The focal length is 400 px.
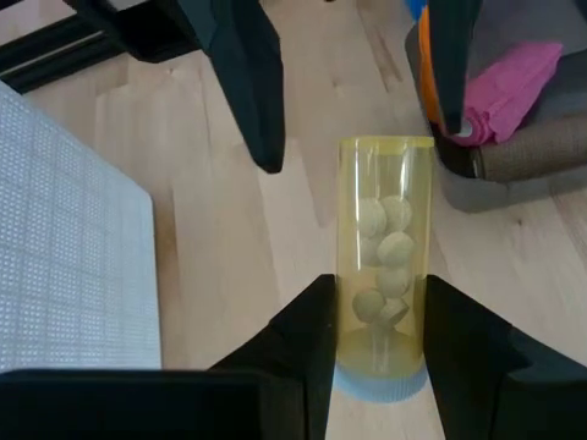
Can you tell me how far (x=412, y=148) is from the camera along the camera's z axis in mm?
96

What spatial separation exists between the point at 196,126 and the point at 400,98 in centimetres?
23.1

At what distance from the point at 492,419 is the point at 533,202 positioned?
0.30 m

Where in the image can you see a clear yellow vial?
[385, 275]

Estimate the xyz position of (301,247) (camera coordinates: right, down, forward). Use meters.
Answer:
(0.008, 0.025, 0.365)

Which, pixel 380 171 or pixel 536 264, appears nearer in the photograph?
pixel 380 171

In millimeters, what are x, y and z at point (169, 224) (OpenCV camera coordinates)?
(-127, 4, 426)

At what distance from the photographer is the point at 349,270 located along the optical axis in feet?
0.33

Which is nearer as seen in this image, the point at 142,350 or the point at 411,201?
the point at 411,201

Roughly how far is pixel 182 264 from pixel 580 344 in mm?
348

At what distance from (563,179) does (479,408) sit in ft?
0.93

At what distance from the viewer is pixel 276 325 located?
75mm

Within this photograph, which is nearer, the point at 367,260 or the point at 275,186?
the point at 367,260

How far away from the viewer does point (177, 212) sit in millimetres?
429

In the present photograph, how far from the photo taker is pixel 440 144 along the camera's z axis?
308mm

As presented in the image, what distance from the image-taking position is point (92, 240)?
326 millimetres

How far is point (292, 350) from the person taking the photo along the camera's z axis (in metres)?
0.07

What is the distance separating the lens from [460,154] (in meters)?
0.30
